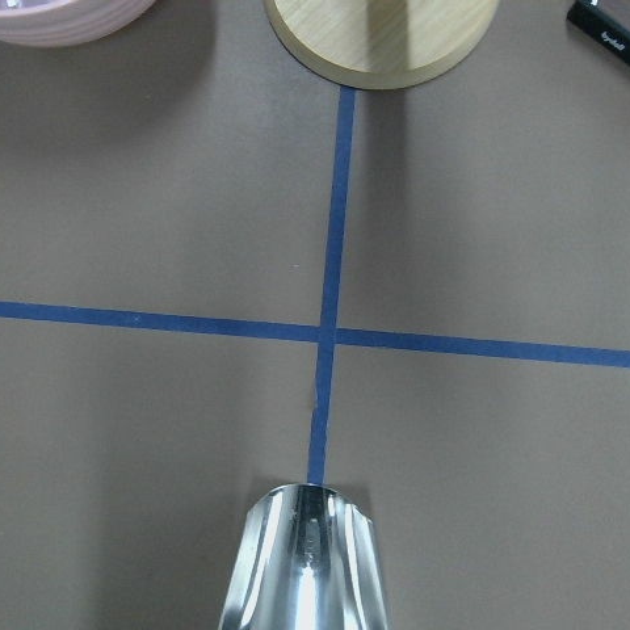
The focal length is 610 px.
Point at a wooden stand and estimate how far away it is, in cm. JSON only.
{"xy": [369, 45], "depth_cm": 37.6}
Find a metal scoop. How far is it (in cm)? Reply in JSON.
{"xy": [305, 570], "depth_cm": 33.7}
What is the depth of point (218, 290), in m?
0.378
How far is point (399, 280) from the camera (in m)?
0.373
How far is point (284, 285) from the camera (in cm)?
37.6
